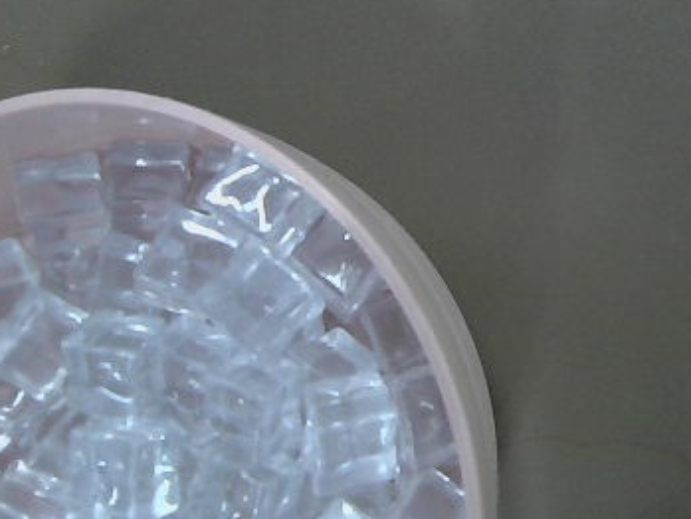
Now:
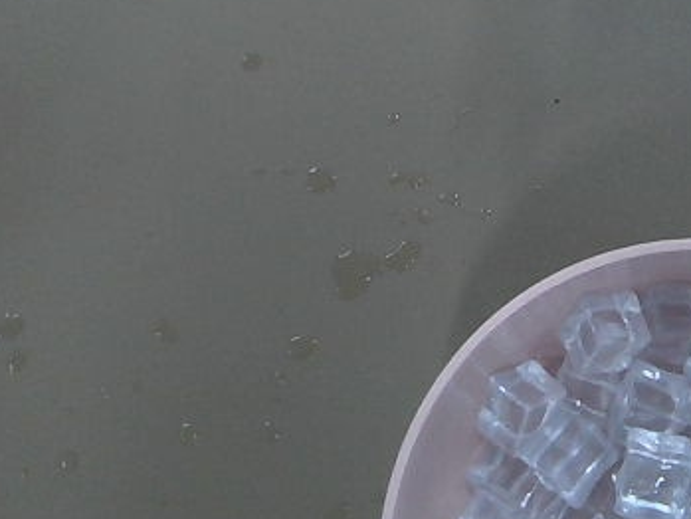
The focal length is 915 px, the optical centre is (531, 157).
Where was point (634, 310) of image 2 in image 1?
[89, 175]
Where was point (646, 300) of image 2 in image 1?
[105, 161]
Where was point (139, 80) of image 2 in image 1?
out of view
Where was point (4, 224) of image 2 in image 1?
out of view
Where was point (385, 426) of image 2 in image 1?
out of view
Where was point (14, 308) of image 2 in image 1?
out of view
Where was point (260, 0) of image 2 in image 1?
out of view
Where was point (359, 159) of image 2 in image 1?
out of view
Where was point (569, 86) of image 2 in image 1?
out of view
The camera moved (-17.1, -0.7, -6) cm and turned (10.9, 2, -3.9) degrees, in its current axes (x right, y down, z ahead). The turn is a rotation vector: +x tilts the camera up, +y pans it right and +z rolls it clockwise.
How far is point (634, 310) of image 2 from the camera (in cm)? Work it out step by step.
In image 1: (89, 175)
Lens distortion: small
With the camera's turn undone = (89, 175) rotated by (-10.9, -2, 3.9) degrees = (34, 321)
Disparity in x = 34 - 634 = -600 px
Pixels from centre = 34 - 531 = -497 px
Depth = (focal length · move right - pixels from centre · move ahead) / disparity = (915 · (-17.1) - (-497) · (-6)) / (-600) = (-15646.5 - 2982) / (-600) = -18628.5 / (-600) = 31.0 cm
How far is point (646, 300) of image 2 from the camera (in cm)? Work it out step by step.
In image 1: (105, 161)
Lens distortion: small
With the camera's turn undone = (105, 161) rotated by (-10.9, -2, 3.9) degrees = (53, 307)
Disparity in x = 53 - 646 = -593 px
Pixels from centre = 53 - 531 = -478 px
Depth = (focal length · move right - pixels from centre · move ahead) / disparity = (915 · (-17.1) - (-478) · (-6)) / (-593) = (-15646.5 - 2868) / (-593) = -18514.5 / (-593) = 31.2 cm
